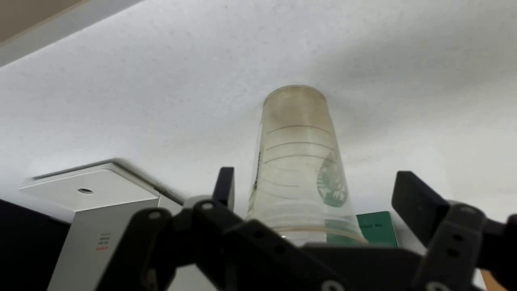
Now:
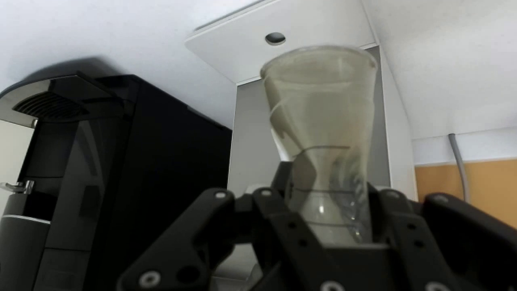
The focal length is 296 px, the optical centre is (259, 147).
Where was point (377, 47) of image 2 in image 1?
[158, 198]
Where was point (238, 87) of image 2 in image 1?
[76, 212]
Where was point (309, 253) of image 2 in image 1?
on the gripper
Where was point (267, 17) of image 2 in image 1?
[73, 182]
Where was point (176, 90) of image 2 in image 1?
[36, 207]
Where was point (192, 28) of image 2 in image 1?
[30, 177]
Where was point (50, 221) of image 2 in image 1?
out of view
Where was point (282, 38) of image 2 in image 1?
[92, 190]
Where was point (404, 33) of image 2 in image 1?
[183, 188]
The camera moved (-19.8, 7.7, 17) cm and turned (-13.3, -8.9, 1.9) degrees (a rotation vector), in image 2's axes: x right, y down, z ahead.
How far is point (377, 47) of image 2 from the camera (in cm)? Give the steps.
In image 1: (158, 198)
Lens distortion: small
Corrected for the turn = (158, 198) rotated by (13.3, 8.9, -1.9) degrees = (209, 130)
Disparity in x = 209 − 377 = -168 px
Pixels from centre = 209 − 259 = -50 px
Depth = (focal length × move right − pixels from centre × move ahead) / disparity = (296 × (-19.8) − (-50) × 17) / (-168) = (-5860.8 − (-850)) / (-168) = -5010.8 / (-168) = 29.8 cm
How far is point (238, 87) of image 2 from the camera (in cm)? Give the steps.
In image 1: (76, 212)
Lens distortion: small
Corrected for the turn = (76, 212) rotated by (13.3, 8.9, -1.9) degrees = (139, 145)
Disparity in x = 139 − 238 = -99 px
Pixels from centre = 139 − 259 = -120 px
Depth = (focal length × move right − pixels from centre × move ahead) / disparity = (296 × (-19.8) − (-120) × 17) / (-99) = (-5860.8 − (-2040)) / (-99) = -3820.8 / (-99) = 38.6 cm
